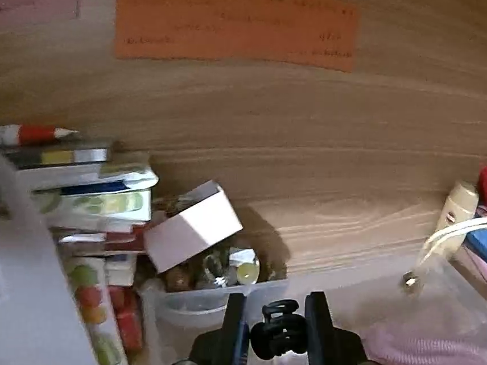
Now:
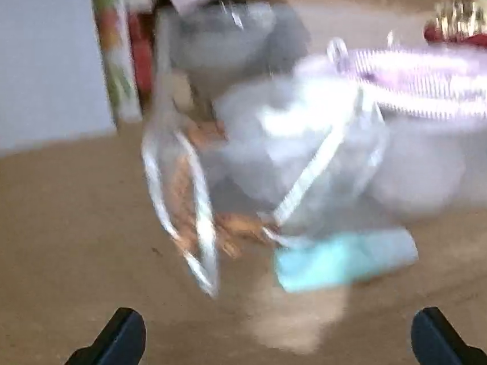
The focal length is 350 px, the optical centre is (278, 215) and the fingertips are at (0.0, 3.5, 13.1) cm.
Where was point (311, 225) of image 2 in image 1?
out of view
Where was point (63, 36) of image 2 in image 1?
[44, 313]
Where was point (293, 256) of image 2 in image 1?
out of view
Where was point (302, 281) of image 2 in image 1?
out of view
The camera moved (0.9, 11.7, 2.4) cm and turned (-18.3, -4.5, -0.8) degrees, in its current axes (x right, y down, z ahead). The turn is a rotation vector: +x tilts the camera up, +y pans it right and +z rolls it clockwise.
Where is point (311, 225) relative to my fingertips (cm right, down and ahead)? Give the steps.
In image 1: out of view, so can't triangulate
Estimated depth ≈ 16.2 cm
Right of the camera = (x − centre x) × depth ÷ focal length = (311 − 278) × 16.2 ÷ 350 = 1.5 cm
Down from the camera = (y − centre y) × depth ÷ focal length = (225 − 215) × 16.2 ÷ 350 = 0.5 cm
Offset = (right, down, depth) − fingertips = (1.5, 0.5, 16.2) − (0.0, 3.5, 13.1) = (1.5, -3.0, 3.1) cm
Between the fingers? no
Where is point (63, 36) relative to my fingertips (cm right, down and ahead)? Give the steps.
In image 1: (44, 313)
Lens distortion: too large to triangulate
Estimated depth ≈ 17.3 cm
Right of the camera ≈ -13.9 cm
Down from the camera ≈ -11.6 cm
Offset = (right, down, depth) − fingertips = (-13.9, -11.6, 17.3) − (0.0, 3.5, 13.1) = (-13.9, -15.1, 4.2) cm
Between the fingers? no
